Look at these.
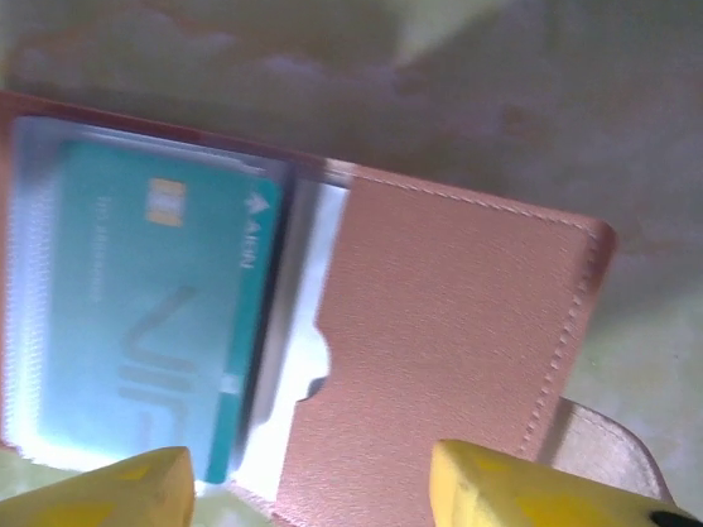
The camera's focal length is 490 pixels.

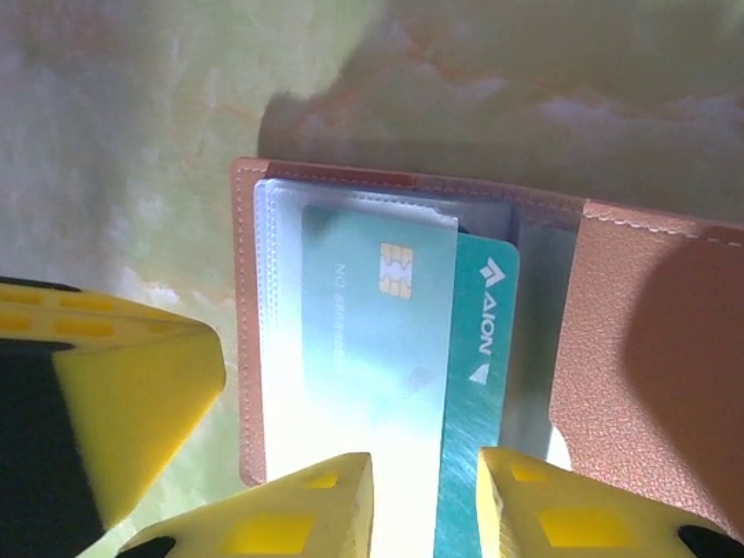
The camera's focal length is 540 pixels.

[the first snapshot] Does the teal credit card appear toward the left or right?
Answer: Left.
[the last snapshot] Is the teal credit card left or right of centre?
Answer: Right.
